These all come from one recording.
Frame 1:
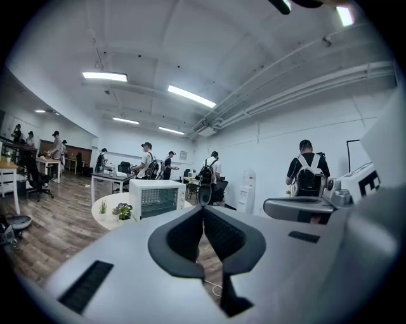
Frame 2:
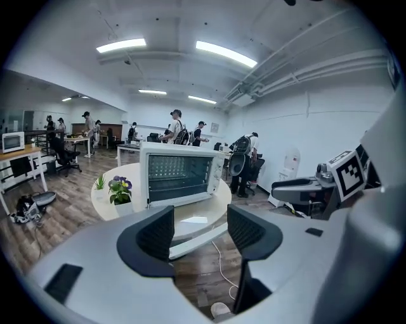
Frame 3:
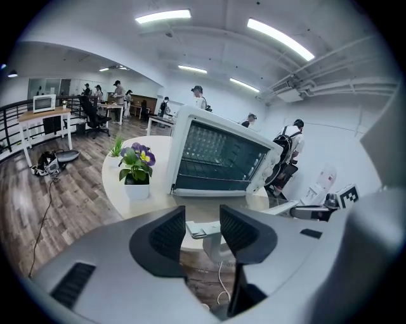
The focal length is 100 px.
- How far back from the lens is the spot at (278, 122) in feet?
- The camera is 10.2 feet from the spot at (278, 122).
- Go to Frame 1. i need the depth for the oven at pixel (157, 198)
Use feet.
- Looks like 2.9 feet.
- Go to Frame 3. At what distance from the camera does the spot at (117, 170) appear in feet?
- 1.0 feet or so.
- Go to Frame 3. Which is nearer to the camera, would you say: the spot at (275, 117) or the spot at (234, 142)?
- The spot at (234, 142) is nearer the lens.
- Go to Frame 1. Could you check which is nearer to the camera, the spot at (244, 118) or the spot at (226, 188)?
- The nearer one is the spot at (244, 118).
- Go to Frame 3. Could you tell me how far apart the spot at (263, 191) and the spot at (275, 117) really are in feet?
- 14.8 feet
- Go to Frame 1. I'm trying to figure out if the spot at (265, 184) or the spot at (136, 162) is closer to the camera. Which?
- The closer one is the spot at (265, 184).
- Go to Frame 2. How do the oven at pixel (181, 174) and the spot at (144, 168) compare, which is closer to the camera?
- Going with the spot at (144, 168).
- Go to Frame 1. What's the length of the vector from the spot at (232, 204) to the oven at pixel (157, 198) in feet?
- approx 8.6 feet
